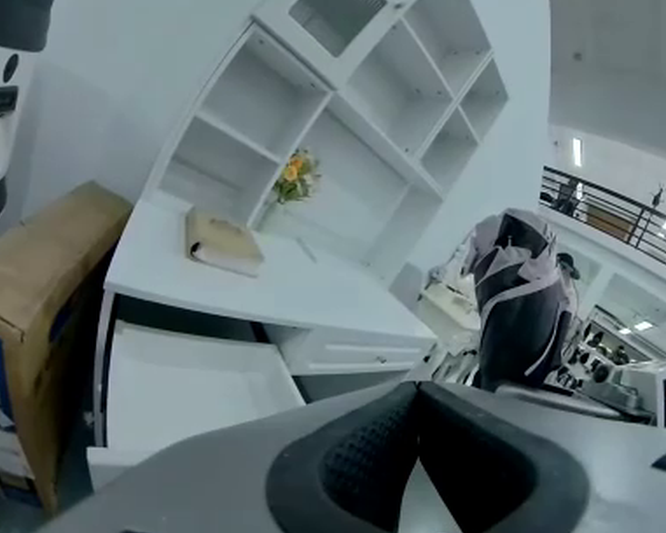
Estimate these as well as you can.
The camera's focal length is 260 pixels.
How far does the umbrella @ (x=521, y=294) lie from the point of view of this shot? 0.171 m.
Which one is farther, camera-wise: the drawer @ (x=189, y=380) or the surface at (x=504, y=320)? The drawer @ (x=189, y=380).
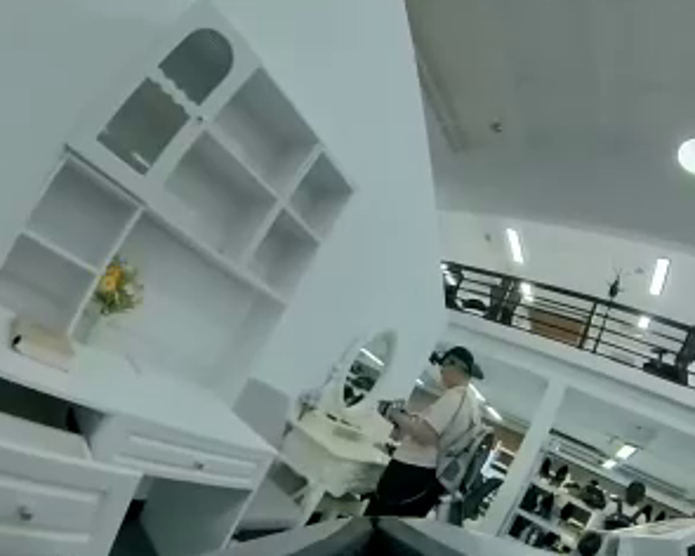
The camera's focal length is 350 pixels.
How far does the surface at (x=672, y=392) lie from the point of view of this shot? 3.372 m.
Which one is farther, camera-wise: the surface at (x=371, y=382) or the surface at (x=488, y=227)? The surface at (x=488, y=227).
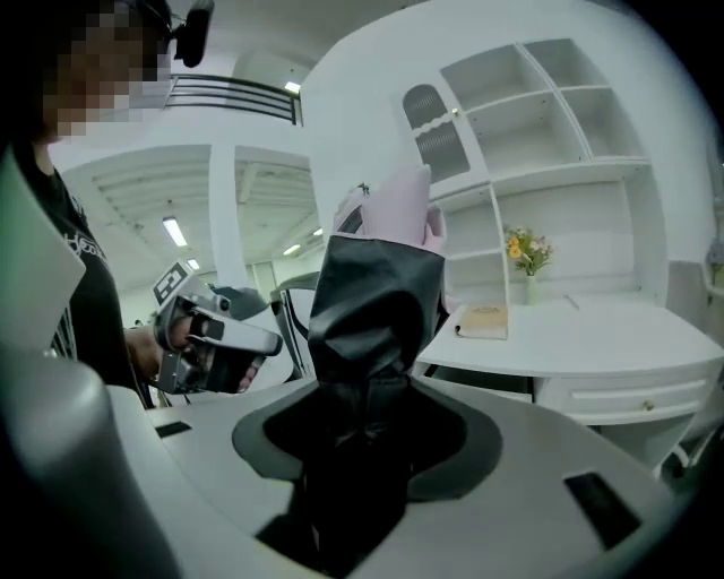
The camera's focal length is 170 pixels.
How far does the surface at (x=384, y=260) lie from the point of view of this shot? 0.081 m.
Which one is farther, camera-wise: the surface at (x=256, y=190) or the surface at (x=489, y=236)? The surface at (x=256, y=190).
